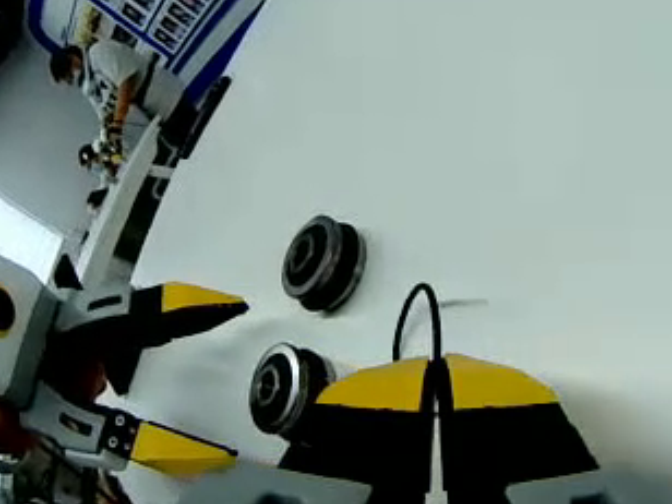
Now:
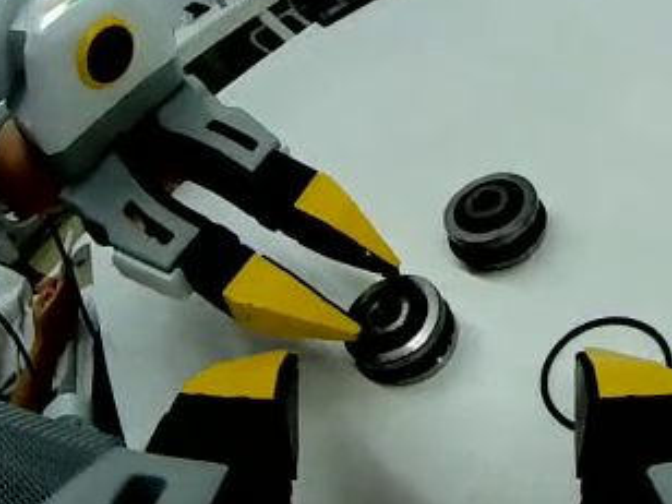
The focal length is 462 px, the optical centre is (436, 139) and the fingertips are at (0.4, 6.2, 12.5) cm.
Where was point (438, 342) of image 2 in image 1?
[311, 387]
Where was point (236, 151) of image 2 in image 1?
[113, 309]
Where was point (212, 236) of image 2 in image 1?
[114, 419]
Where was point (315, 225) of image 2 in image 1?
[183, 313]
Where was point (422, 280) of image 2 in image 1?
[279, 345]
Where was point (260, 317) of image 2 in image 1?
[167, 465]
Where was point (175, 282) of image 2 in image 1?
[107, 459]
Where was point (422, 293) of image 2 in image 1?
[283, 355]
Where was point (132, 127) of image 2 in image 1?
[44, 347]
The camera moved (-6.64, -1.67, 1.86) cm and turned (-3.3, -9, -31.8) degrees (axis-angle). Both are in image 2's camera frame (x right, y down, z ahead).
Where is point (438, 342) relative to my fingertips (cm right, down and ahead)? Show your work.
In image 1: (311, 387)
Lens distortion: too large to triangulate
Estimated depth ≈ 15.3 cm
Right of the camera ≈ 0.1 cm
Down from the camera ≈ 7.2 cm
From the fingertips = (right, down, depth) − fingertips = (0.1, 7.2, 15.3) − (0.4, 6.2, 12.5) = (-0.3, 1.0, 2.8) cm
If I closed now, would that point be between the fingertips? no
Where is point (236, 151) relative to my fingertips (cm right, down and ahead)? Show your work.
In image 1: (113, 309)
Lens distortion: too large to triangulate
Estimated depth ≈ 17.4 cm
Right of the camera ≈ -8.0 cm
Down from the camera ≈ 0.5 cm
From the fingertips = (right, down, depth) − fingertips = (-8.0, 0.5, 17.4) − (0.4, 6.2, 12.5) = (-8.4, -5.7, 4.9) cm
If I closed now, would that point be between the fingertips? no
